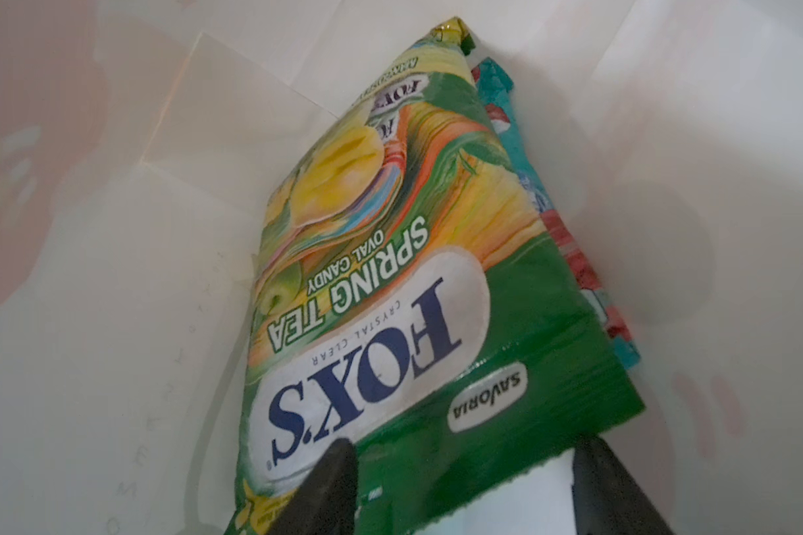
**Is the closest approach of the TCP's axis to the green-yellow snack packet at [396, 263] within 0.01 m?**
No.

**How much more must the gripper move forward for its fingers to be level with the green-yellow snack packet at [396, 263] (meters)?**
0.061 m.

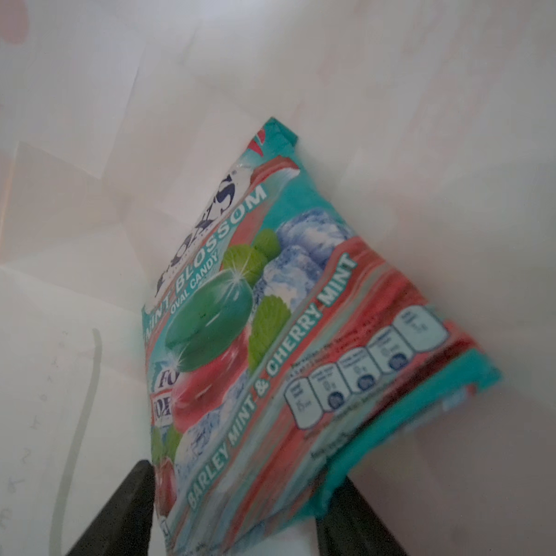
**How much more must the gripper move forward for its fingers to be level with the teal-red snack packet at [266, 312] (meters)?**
0.025 m.

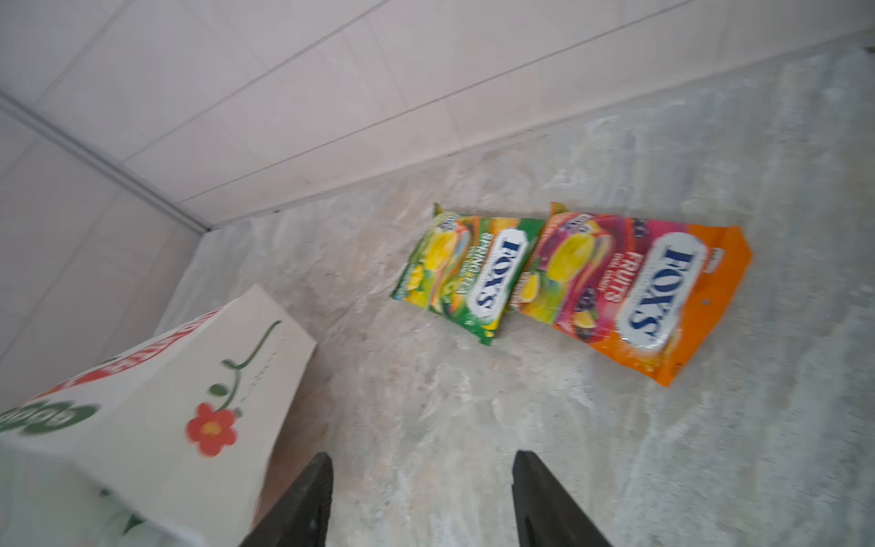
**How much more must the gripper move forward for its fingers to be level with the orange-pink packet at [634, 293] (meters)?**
0.167 m.

